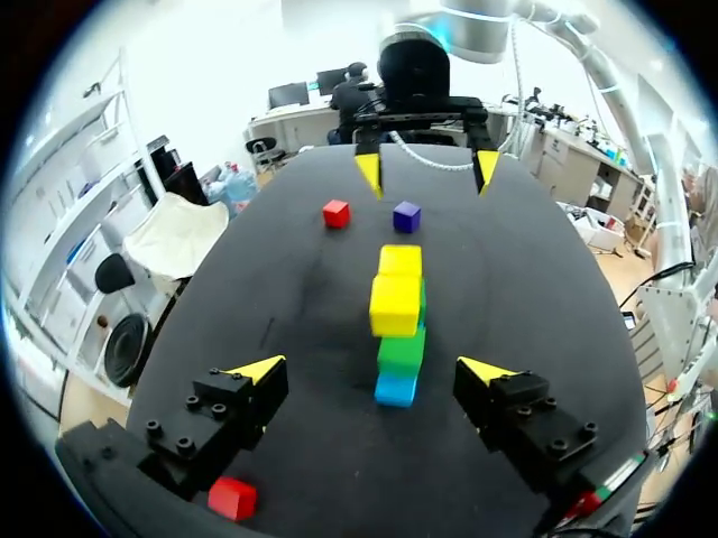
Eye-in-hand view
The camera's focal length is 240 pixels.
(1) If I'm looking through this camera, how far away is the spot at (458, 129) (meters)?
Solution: Around 2.164 m.
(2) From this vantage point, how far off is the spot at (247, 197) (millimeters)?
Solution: Around 1760 mm.
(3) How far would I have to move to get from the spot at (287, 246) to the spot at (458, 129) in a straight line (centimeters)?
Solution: Around 266.6 cm.
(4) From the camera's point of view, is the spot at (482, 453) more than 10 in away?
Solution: No.
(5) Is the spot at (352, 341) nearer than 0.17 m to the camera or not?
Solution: No.
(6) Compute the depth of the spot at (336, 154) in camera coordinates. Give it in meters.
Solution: Around 0.611 m.
